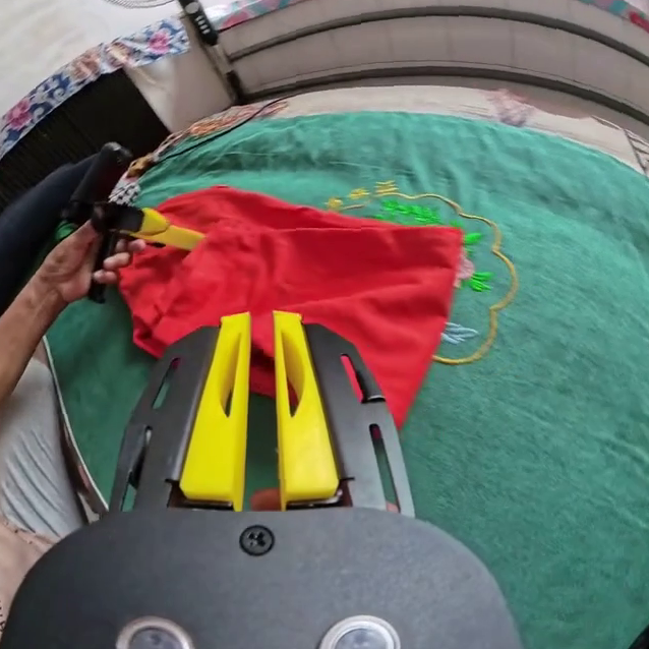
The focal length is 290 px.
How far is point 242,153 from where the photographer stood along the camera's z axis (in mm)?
678

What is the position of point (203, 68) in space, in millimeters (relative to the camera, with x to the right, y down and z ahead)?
(-649, -1576, 1222)

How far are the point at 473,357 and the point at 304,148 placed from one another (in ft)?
1.847

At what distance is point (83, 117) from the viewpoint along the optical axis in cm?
76.3

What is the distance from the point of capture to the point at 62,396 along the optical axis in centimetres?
40.4

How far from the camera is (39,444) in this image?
356mm

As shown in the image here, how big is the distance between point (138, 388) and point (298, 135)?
0.656m

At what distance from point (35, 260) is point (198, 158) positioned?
59.6cm

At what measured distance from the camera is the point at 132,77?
875mm

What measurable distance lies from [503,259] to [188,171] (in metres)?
0.908

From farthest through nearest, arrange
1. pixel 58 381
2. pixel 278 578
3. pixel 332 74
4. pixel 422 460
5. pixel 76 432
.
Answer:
pixel 332 74
pixel 58 381
pixel 76 432
pixel 422 460
pixel 278 578

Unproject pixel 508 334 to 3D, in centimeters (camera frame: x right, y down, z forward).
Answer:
(19.9, 1.0, 28.1)

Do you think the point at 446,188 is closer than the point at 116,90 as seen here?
Yes

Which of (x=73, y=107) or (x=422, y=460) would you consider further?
(x=73, y=107)

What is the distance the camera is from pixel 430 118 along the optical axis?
49.8 cm

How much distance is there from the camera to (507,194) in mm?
373

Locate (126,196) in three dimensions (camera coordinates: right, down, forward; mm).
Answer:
(-597, -404, 692)

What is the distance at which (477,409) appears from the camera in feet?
0.842

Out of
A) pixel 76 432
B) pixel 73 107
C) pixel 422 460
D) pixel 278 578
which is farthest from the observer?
pixel 73 107

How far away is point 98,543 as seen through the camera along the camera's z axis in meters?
0.033

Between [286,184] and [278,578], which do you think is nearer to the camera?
[278,578]

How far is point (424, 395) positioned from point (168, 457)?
264mm

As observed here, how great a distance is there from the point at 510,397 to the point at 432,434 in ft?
0.282
